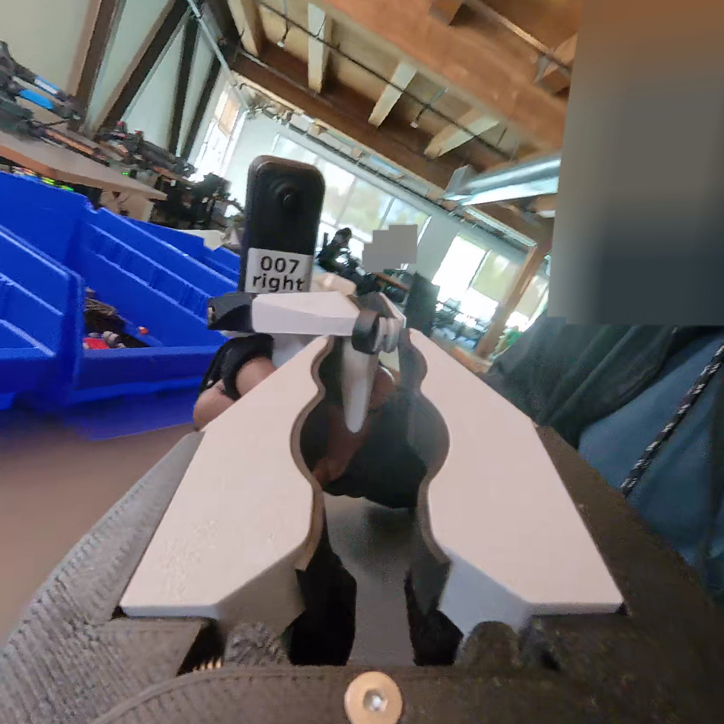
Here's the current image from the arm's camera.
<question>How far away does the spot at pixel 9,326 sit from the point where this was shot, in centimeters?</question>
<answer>The depth is 31.9 centimeters.</answer>
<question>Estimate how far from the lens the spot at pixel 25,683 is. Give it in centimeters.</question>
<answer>The camera is 5.4 centimeters from the spot at pixel 25,683.</answer>
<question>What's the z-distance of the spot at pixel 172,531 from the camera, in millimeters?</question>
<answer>Its depth is about 73 millimeters.</answer>
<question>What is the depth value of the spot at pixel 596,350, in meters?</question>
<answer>Depth: 0.328 meters.</answer>
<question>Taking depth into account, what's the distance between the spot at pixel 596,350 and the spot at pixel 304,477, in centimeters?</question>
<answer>It's about 30.4 centimeters.</answer>
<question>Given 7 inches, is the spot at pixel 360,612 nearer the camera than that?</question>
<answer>no</answer>
